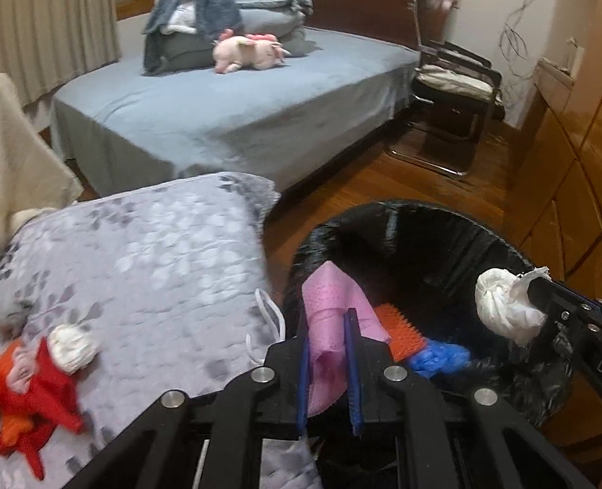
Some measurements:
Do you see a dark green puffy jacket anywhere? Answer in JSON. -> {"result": false}
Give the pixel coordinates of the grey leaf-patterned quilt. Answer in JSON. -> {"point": [145, 259]}
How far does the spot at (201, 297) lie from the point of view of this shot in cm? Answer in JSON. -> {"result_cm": 30.8}
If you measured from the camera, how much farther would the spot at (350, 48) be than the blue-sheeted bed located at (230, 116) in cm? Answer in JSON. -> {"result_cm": 72.3}
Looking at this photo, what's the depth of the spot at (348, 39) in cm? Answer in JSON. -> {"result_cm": 163.0}
